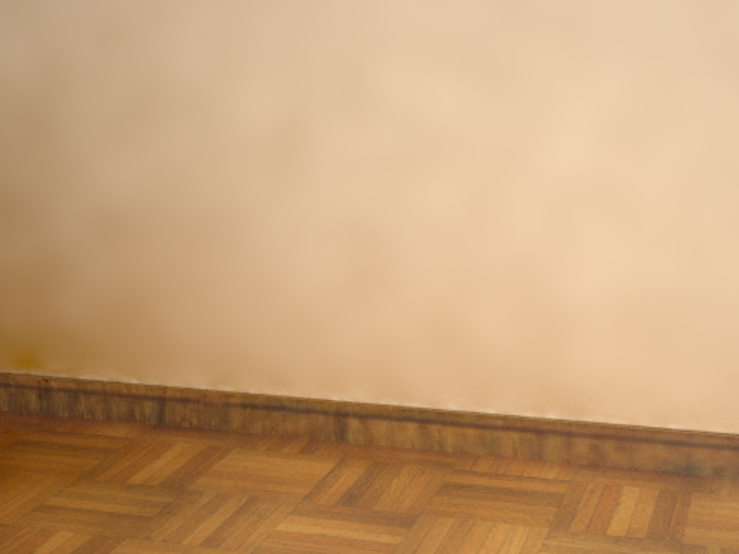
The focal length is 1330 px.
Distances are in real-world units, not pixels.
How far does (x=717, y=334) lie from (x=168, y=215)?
1.29m

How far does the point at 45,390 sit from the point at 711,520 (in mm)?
1658

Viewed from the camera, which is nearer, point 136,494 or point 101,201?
point 136,494

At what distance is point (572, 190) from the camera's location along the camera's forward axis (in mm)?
2856

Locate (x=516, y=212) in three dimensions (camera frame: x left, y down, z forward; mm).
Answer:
(-323, -143, 2905)

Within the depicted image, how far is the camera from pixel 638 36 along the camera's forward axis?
2.74 m

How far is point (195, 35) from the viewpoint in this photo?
3.05 meters

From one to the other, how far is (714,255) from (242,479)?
112 centimetres

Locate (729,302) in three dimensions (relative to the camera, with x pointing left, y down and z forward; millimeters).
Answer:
(-762, 54, 2804)

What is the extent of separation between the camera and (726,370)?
284 cm

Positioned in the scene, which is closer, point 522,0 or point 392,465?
point 522,0

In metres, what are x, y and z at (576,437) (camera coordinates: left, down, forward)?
(-0.46, 0.35, 2.97)

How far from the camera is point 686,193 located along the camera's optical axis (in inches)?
109

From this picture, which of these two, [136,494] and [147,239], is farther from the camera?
[147,239]

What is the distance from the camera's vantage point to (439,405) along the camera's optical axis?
306 centimetres

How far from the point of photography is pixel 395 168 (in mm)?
2968

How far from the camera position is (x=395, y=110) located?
2.94 meters

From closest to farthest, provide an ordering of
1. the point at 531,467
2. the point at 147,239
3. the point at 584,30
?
the point at 584,30 < the point at 531,467 < the point at 147,239

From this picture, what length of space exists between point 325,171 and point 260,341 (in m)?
0.45

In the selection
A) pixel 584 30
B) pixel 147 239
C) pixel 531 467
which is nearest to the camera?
pixel 584 30

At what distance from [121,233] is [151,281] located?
0.14 meters

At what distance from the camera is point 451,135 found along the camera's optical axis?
291 centimetres

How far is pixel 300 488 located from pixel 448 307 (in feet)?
1.69
